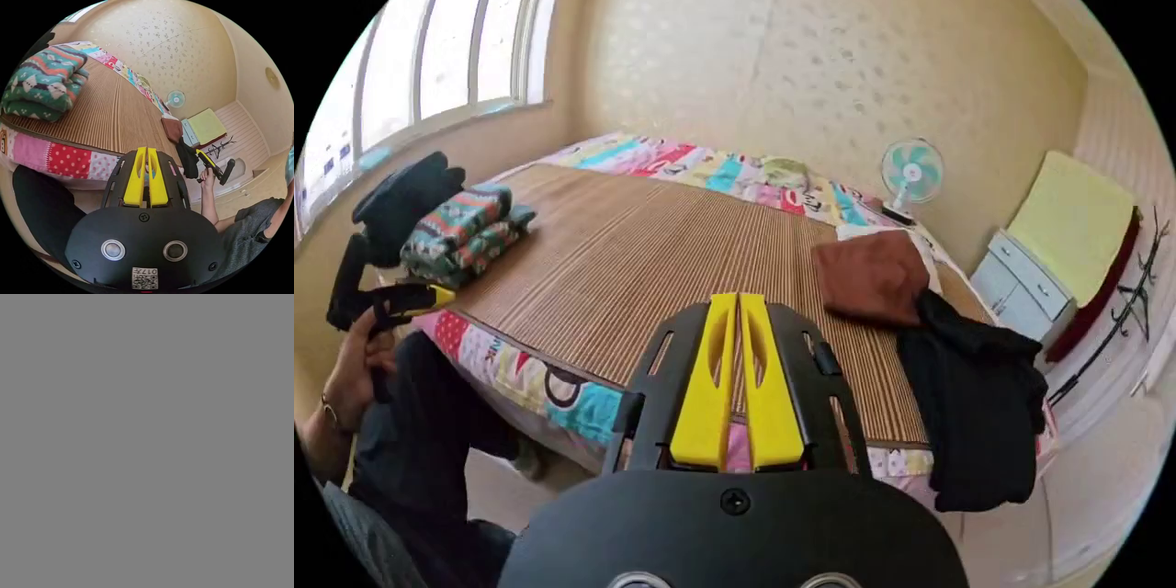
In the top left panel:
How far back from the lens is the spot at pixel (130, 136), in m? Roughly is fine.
0.4 m
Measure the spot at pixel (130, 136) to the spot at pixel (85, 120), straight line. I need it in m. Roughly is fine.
0.2 m
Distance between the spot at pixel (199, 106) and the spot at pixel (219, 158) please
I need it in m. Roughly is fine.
1.8 m
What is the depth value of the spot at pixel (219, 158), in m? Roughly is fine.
2.2 m
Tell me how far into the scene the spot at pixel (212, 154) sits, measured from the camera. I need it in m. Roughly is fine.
2.3 m
